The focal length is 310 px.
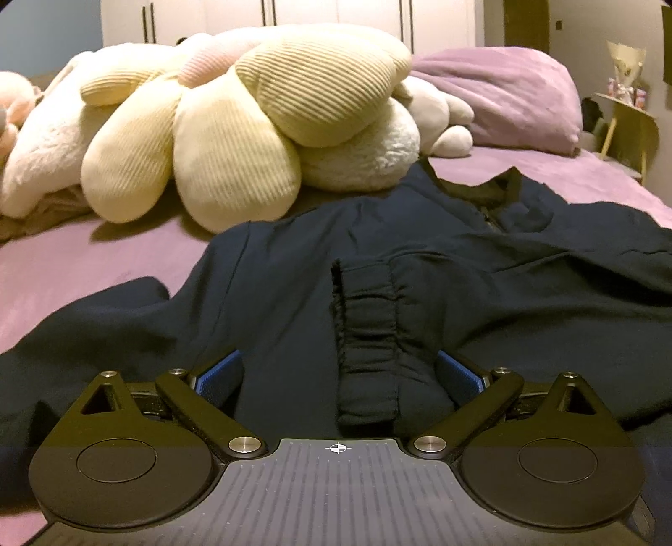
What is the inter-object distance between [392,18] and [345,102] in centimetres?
173.7

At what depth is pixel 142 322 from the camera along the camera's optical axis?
0.149 metres

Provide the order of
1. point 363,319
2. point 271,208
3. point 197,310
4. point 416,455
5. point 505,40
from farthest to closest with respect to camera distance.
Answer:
point 505,40 > point 271,208 > point 197,310 > point 363,319 > point 416,455

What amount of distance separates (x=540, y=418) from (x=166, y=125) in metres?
0.417

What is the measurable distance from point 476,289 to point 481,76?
0.583 metres

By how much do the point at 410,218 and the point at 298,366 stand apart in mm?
146

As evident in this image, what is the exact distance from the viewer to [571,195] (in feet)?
1.129

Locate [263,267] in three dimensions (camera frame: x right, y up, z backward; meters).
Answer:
(-0.048, 0.007, -0.199)

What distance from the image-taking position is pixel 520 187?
299 millimetres

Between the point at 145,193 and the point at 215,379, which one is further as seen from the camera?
the point at 145,193

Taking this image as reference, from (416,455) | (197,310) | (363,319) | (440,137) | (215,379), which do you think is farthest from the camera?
(440,137)

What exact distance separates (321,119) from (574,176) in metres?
0.446

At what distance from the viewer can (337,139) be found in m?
0.298

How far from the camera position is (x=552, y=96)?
1.479 feet

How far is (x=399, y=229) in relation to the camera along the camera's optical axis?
0.751 ft

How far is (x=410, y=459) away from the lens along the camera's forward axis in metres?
0.056

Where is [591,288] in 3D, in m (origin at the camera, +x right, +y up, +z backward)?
(0.168, -0.006, -0.155)

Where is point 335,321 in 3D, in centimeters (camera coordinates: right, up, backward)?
(0.0, -2.3, -16.7)

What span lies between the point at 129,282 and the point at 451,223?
25.9 cm

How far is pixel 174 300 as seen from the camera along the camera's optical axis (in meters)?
0.168

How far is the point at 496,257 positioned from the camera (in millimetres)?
170

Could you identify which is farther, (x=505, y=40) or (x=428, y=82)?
(x=505, y=40)

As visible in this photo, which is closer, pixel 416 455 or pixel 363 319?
pixel 416 455
